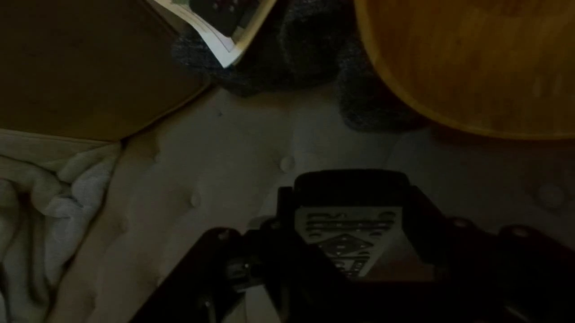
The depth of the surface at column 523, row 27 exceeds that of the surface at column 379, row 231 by 9 cm.
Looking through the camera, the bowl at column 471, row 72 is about 27 cm away.
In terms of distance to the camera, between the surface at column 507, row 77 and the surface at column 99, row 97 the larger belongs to the surface at column 99, row 97.
